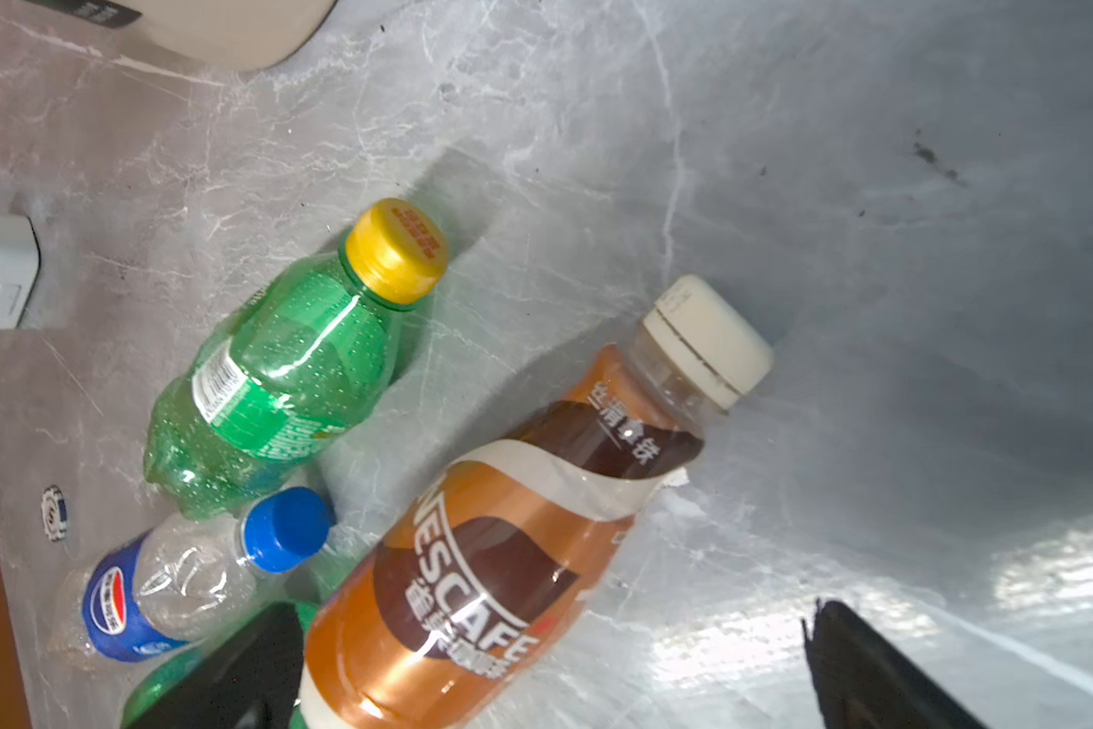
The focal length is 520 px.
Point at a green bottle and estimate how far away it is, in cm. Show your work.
Pixel: (286, 377)
Edge pixels: (249, 300), (351, 426)
Span in the image = √((351 − 249)² + (426 − 300)²) = 162 px
True span ≈ 5.3 cm
Depth = focal length × true span ÷ span in the image = 520 × 5.3 ÷ 162 = 17.0 cm
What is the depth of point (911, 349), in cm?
13.0
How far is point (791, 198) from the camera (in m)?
0.142
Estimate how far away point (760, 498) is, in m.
0.149
